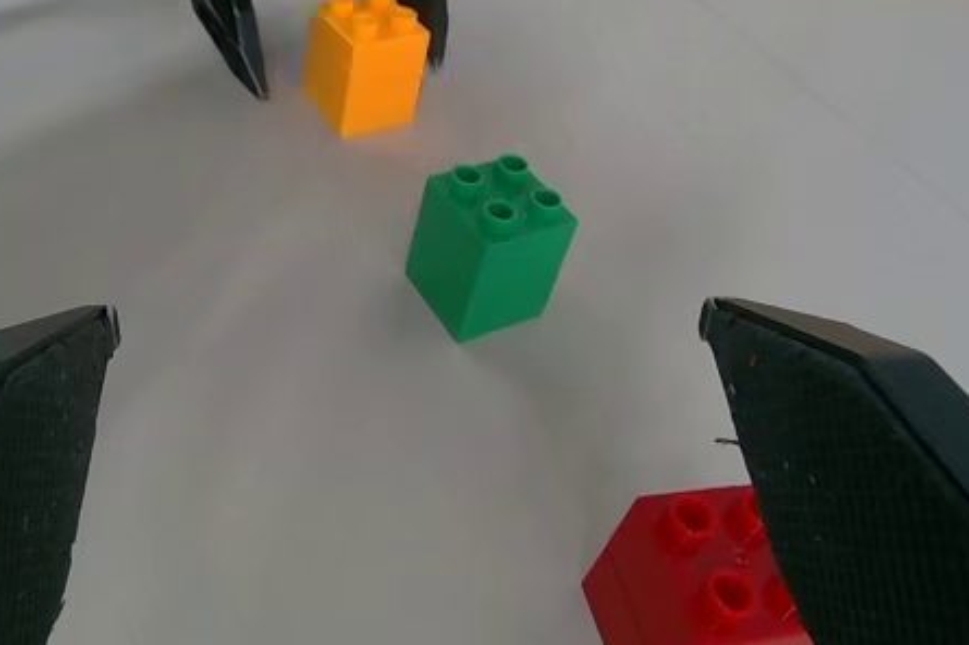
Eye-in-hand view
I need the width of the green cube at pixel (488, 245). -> approx. 4.9 cm
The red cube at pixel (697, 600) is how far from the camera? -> approx. 15.8 cm
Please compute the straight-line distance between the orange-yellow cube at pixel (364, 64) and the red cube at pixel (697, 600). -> approx. 20.4 cm
